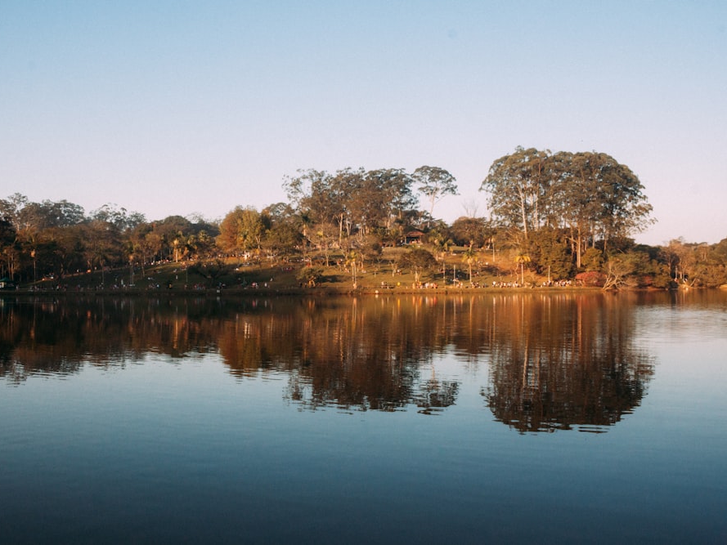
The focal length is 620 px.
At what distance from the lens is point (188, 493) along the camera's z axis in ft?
35.7

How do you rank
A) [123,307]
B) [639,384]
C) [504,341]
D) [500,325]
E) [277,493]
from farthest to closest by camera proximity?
[123,307]
[500,325]
[504,341]
[639,384]
[277,493]

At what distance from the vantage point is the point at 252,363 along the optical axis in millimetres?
25238

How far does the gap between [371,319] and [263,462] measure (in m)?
31.6

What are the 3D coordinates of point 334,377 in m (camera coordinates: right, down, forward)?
(-1.02, 3.66, 21.71)

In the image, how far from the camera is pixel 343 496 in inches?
423

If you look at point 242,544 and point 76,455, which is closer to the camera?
point 242,544

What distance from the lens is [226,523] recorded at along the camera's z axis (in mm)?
9726

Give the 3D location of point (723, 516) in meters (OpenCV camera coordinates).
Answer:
(5.74, 3.91, 9.87)

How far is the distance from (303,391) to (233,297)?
195 ft

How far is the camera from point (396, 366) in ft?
78.2

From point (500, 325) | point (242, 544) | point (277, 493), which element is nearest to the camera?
point (242, 544)

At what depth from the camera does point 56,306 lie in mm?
60337

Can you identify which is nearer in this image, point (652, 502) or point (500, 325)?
point (652, 502)

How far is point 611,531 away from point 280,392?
11.6m

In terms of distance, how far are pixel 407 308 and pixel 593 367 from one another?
32.5 meters

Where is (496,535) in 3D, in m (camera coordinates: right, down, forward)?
(1.99, 3.93, 9.27)

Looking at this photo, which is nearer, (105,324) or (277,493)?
(277,493)

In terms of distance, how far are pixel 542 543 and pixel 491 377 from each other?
12524 mm

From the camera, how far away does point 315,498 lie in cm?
1067

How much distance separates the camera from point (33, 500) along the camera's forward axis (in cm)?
1064

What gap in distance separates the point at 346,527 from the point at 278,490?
6.20 feet

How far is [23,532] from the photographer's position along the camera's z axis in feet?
31.1
